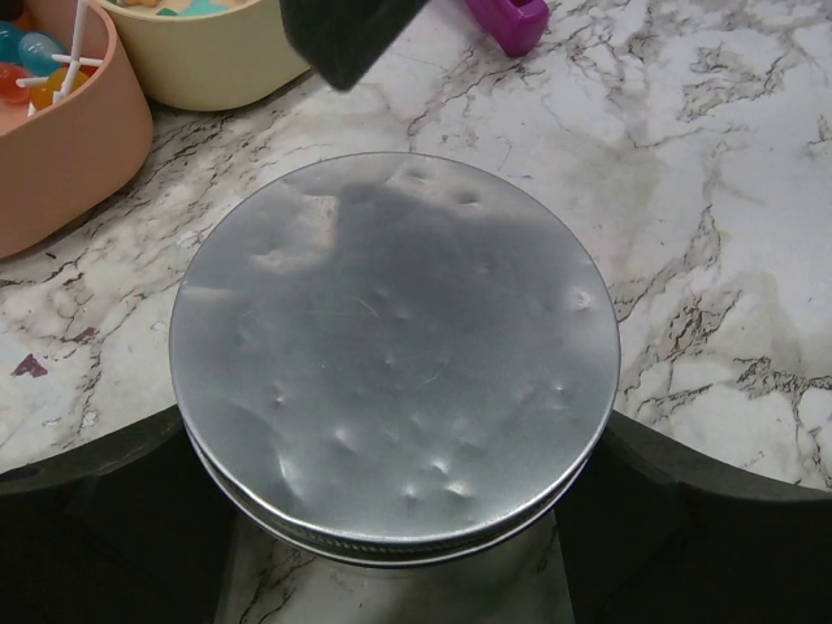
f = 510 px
Q: Measure the straight-line distance from the dented silver lid at (390, 351) to the cream bowl at (221, 72). Measure in cm.
A: 15.6 cm.
Q: how wide would u say the dented silver lid is
Measure in cm.
A: 7.9 cm.
Q: Which lies at a shorter distance from the camera: the dented silver lid or the orange tray?
A: The dented silver lid.
